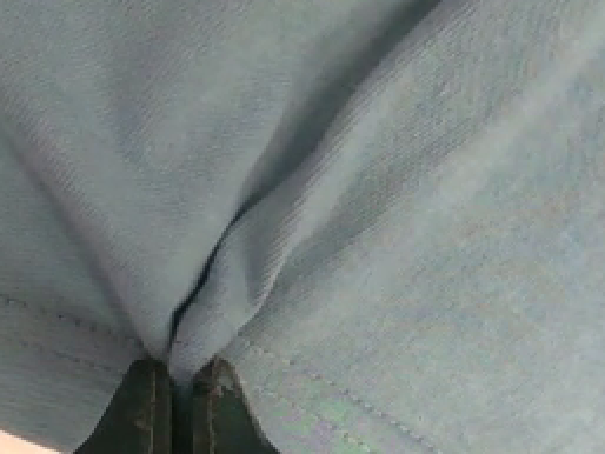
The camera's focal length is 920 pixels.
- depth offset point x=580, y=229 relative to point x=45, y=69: 23 mm
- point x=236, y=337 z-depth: 141 mm
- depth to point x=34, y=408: 142 mm
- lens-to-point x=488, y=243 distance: 143 mm
